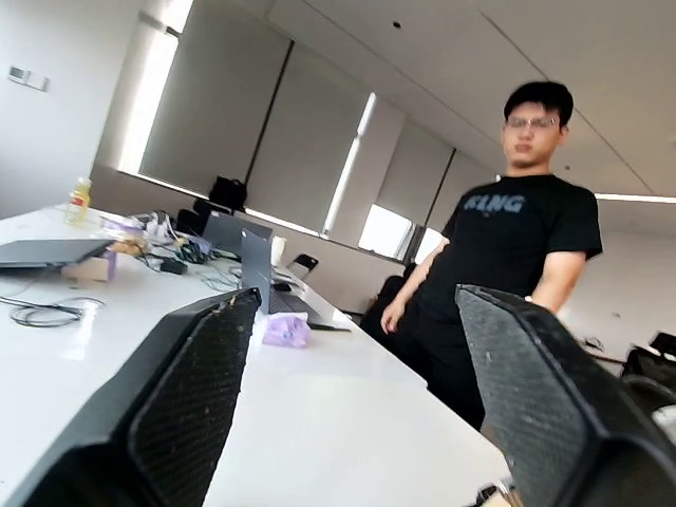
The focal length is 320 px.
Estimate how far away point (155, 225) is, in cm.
144.2
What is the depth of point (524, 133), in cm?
92.5
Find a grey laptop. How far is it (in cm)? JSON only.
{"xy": [257, 269], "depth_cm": 102.7}
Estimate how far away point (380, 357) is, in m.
1.001
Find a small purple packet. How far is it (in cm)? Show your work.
Location: (287, 330)
Edges: (267, 327), (310, 331)
Apparent size = √((310 − 267)² + (331 − 327)²) = 43 px
Real size ≈ 11.0 cm
Depth = focal length × real size / apparent size = 320 × 11.0 / 43 = 81.9 cm
